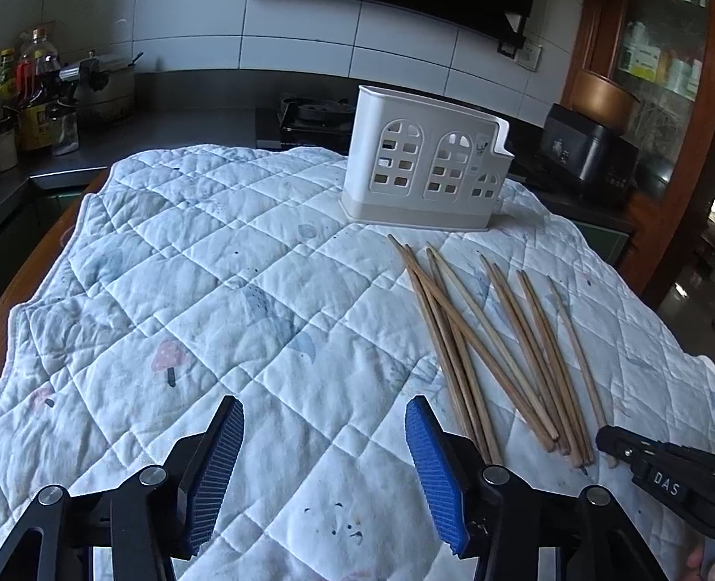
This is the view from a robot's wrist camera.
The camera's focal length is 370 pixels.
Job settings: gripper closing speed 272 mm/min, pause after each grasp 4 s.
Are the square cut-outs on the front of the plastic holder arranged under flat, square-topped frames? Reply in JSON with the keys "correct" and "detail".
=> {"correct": false, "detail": "the cut-outs are grouped in shapes with rounded, arched tops"}
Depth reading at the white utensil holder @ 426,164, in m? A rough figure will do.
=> 0.37
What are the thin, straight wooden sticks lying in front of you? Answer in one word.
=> Chopsticks
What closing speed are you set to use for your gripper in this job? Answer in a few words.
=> 272 mm/min
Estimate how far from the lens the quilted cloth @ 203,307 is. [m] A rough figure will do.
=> 0.25
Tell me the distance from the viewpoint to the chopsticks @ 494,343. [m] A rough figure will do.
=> 0.28
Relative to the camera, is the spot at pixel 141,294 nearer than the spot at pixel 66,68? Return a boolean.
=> true
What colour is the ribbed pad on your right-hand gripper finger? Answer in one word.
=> Blue
